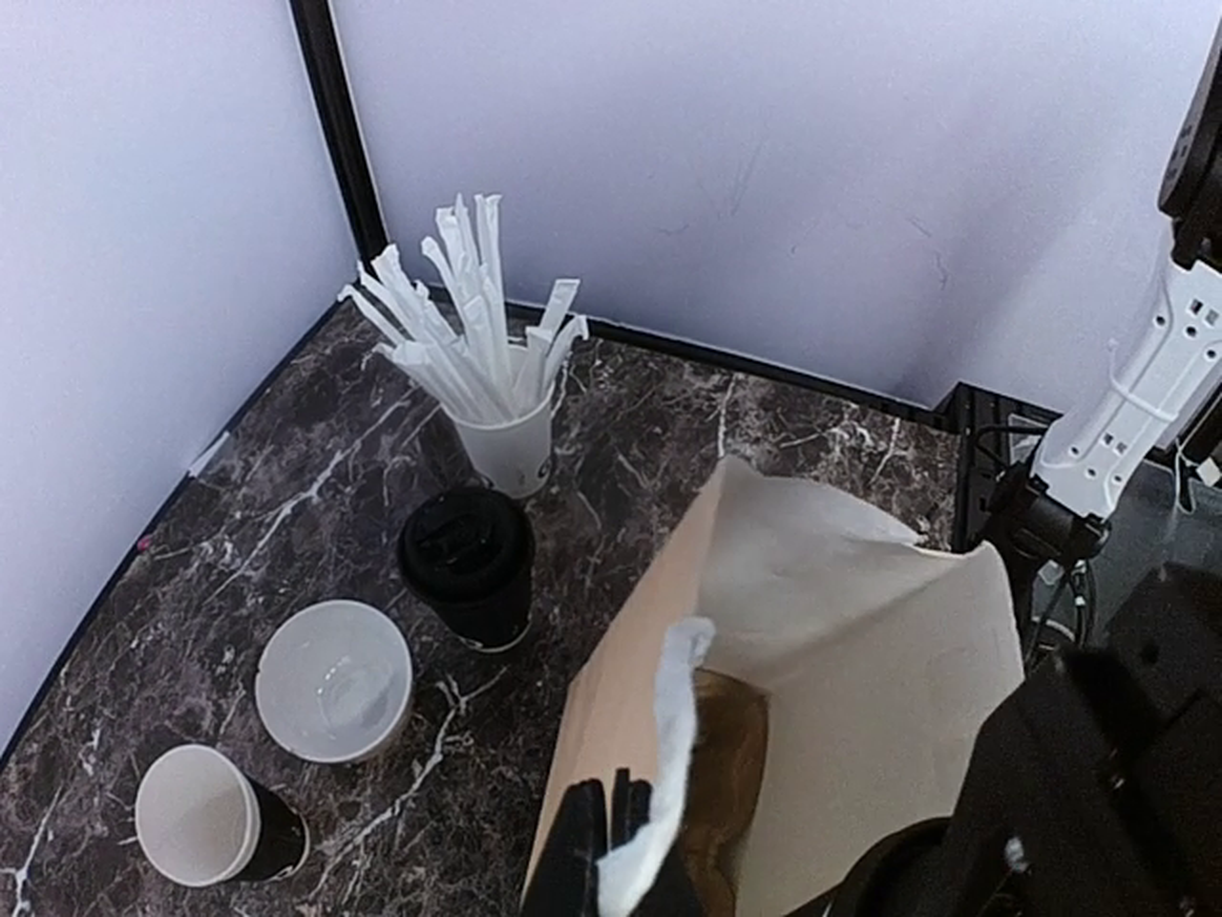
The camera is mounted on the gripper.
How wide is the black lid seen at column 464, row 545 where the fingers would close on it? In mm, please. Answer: approx. 83 mm
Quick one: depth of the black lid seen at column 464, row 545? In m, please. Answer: approx. 0.391 m
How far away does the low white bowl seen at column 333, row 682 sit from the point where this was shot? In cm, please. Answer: approx. 43.8 cm
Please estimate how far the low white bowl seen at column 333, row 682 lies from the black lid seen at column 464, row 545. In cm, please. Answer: approx. 16.7 cm
